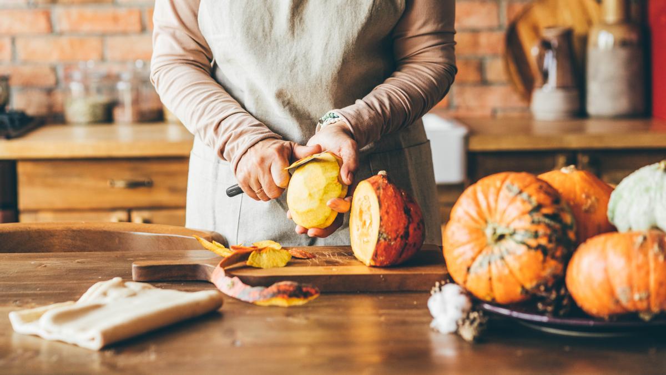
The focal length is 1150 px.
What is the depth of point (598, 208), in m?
1.491
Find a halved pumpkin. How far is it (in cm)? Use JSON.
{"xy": [384, 223], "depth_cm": 160.4}
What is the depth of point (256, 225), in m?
2.100
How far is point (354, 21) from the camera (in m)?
2.051
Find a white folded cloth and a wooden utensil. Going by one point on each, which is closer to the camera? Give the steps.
White folded cloth: at (113, 314), depth: about 144.2 cm
Wooden utensil: at (310, 271), depth: about 162.3 cm
Comparison: 144.2 < 162.3
Answer: white folded cloth
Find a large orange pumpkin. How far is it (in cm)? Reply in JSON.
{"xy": [509, 238], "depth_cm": 143.8}
